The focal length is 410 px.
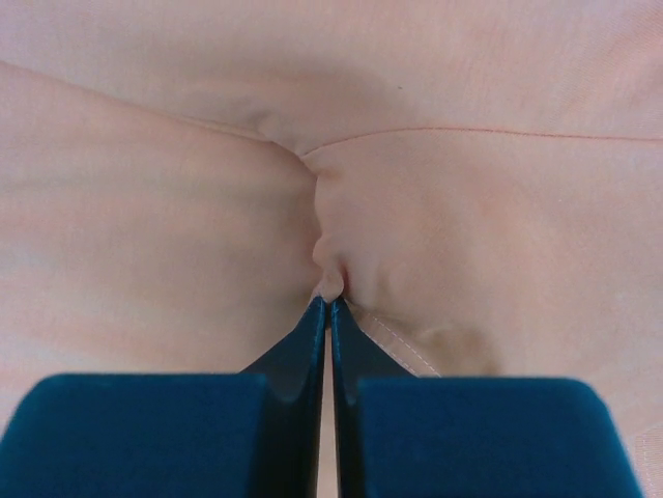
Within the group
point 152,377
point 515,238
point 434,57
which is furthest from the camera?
point 515,238

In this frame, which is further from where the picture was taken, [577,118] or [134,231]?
[134,231]

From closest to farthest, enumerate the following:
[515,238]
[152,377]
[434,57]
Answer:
[152,377], [434,57], [515,238]

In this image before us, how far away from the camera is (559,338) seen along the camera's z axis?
0.148m

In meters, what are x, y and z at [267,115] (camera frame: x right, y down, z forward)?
(-0.020, -0.043, 0.126)

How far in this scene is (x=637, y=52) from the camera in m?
0.119

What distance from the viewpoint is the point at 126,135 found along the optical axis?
13.4 centimetres

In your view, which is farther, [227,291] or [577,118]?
[227,291]

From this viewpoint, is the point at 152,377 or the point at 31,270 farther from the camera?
the point at 31,270

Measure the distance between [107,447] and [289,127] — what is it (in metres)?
0.111

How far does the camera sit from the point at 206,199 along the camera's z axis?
5.54 inches

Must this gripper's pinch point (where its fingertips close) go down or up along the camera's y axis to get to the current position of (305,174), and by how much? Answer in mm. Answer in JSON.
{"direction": "up", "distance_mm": 45}

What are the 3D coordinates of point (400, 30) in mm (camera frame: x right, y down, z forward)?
(19, -63, 115)

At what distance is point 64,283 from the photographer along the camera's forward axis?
0.497 ft

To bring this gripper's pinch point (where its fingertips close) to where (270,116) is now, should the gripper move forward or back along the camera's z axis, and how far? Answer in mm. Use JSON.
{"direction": "back", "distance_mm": 23}

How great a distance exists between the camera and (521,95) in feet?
0.398

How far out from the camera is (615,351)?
0.489ft

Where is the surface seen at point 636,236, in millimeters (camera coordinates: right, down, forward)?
(103, -6, 135)

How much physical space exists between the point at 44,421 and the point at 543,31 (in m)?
0.141

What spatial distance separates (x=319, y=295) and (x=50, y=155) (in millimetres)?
104

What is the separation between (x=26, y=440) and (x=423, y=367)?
5.47 inches

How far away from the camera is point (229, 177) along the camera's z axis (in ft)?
0.450

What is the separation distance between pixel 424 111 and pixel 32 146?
0.427ft

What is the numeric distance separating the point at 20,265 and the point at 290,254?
10.1 centimetres

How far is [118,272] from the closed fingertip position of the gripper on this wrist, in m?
0.079

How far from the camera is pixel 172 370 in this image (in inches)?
6.39

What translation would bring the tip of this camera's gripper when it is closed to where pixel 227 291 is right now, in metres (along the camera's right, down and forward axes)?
(-0.037, -0.005, 0.002)
